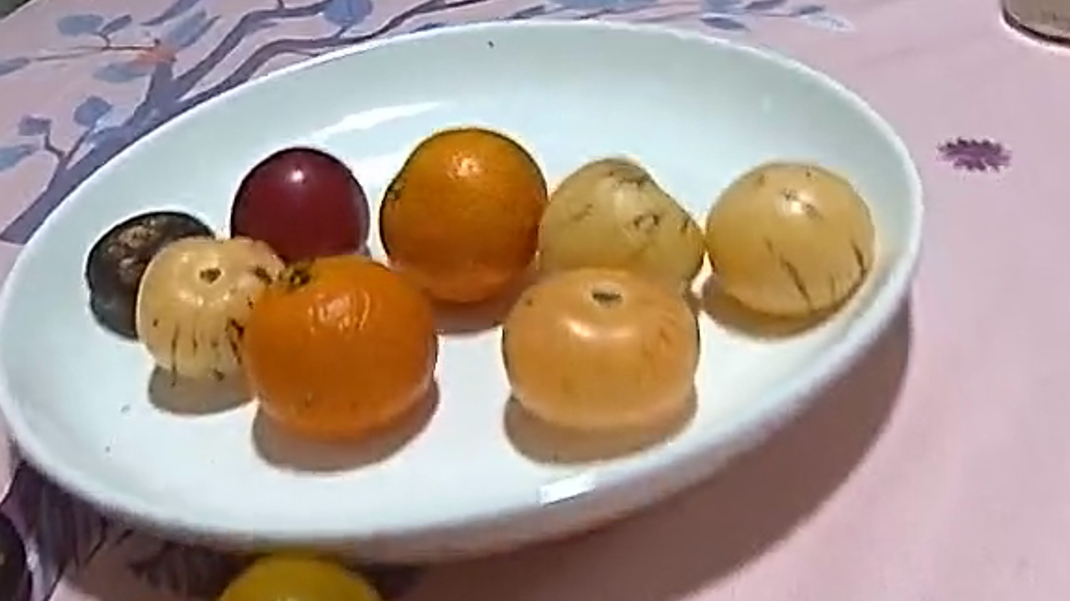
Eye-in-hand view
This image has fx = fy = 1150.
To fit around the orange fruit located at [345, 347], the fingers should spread 5 centimeters.
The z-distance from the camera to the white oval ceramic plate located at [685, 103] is 37 centimeters.
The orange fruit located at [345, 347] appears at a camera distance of 25 centimeters.
